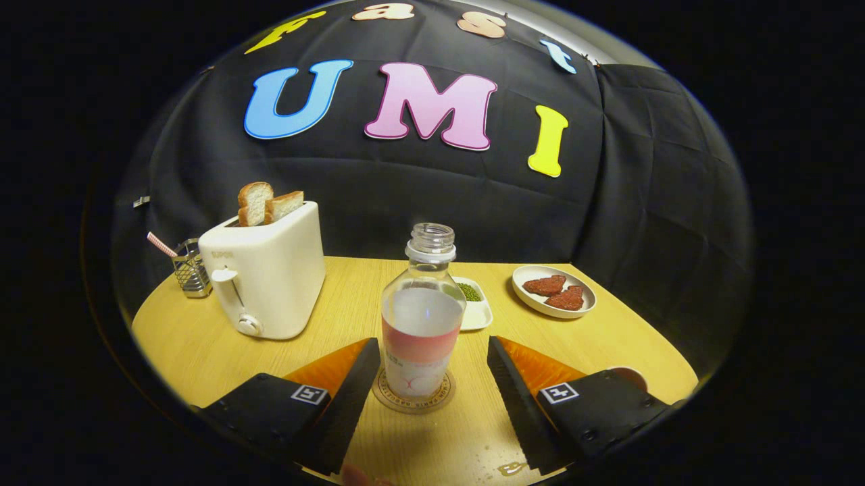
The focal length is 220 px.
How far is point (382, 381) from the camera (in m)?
0.190
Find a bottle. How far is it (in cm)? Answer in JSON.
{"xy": [422, 298], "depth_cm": 12.7}
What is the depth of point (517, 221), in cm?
69.5
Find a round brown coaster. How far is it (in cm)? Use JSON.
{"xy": [409, 406], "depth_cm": 16.7}
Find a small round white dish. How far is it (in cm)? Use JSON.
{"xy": [530, 272], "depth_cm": 48.4}
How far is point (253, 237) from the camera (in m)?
0.161
